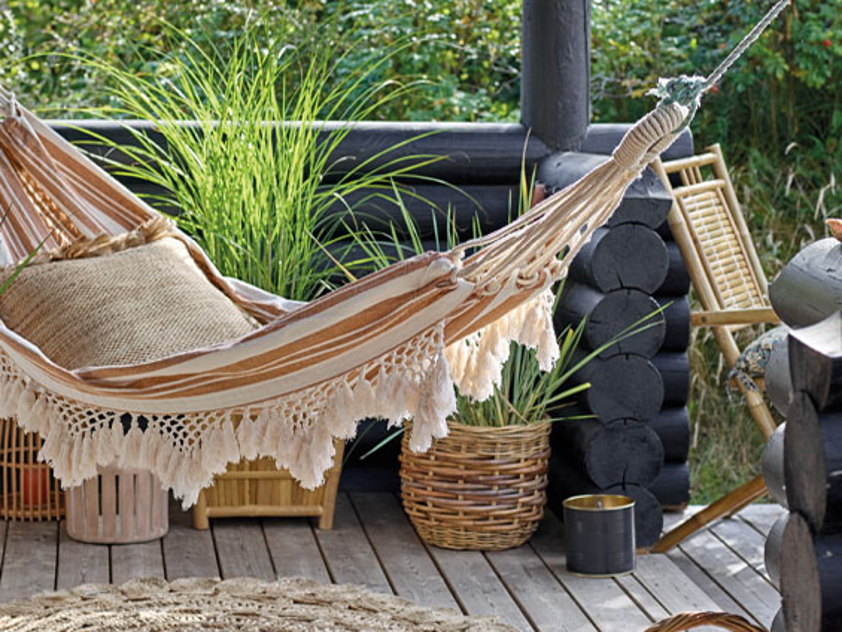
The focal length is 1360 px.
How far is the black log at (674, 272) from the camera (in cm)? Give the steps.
Endpoints: (676, 243), (665, 297)
True size: about 13.9 cm
Size in the image = sqrt((676 - 665)^2 + (297 - 243)^2) = 55 px
Distance from the camera = focal length * true size / size in the image = 1360 * 13.9 / 55 = 343.7 cm
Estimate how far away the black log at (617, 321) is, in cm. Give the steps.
Endpoints: (554, 317), (665, 329)
True size: about 26.2 cm
Size in the image = sqrt((665 - 554)^2 + (329 - 317)^2) = 112 px
Distance from the camera = focal length * true size / size in the image = 1360 * 26.2 / 112 = 318.1 cm
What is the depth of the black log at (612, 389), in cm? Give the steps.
Endpoints: (572, 382), (663, 382)
True size: about 21.4 cm
Size in the image = 663 - 572 = 91 px
Distance from the camera = focal length * true size / size in the image = 1360 * 21.4 / 91 = 319.8 cm
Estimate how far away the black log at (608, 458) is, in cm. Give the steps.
Endpoints: (555, 452), (663, 452)
True size: about 25.6 cm
Size in the image = 663 - 555 = 108 px
Distance from the camera = focal length * true size / size in the image = 1360 * 25.6 / 108 = 322.4 cm
